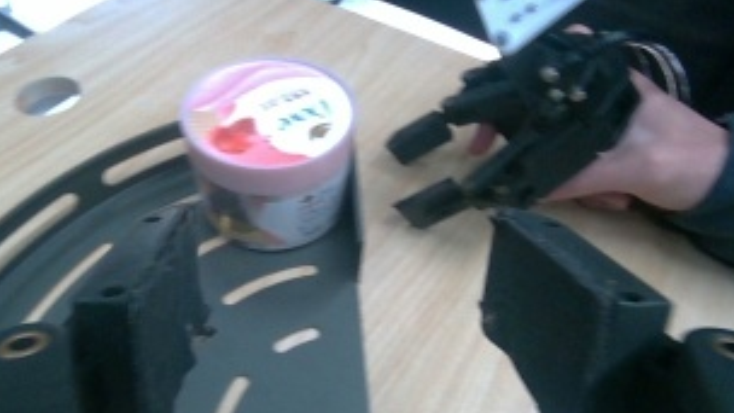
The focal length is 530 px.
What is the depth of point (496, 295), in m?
0.102
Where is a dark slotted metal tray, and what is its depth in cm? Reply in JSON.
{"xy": [281, 358], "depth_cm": 27.1}
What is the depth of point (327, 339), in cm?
27.8
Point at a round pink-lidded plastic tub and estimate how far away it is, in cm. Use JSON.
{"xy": [266, 114], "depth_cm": 28.4}
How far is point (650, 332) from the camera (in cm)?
7.2
